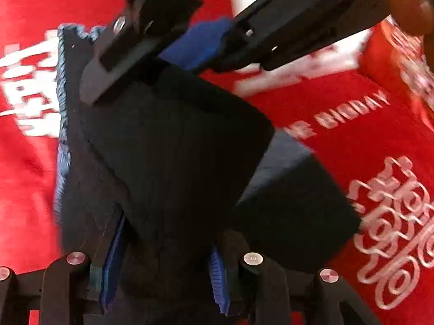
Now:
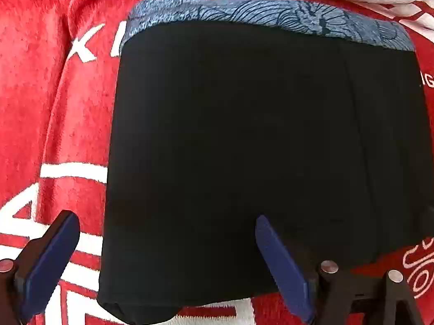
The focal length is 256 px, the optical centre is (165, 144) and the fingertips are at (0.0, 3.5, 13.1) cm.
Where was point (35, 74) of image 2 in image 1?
[39, 239]
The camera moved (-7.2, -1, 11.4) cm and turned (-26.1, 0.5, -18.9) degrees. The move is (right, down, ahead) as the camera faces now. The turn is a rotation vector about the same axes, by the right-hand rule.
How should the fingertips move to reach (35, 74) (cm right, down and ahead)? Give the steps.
In image 1: (39, 239)
Lens distortion: too large to triangulate
Depth by eye ≈ 24.0 cm
Right of the camera ≈ -13.9 cm
Down from the camera ≈ -7.4 cm
Offset = (right, down, depth) - fingertips = (-13.9, -7.4, 24.0) - (0.0, 3.5, 13.1) = (-13.9, -10.9, 10.9) cm
Would closing now pinch that exact spot? no
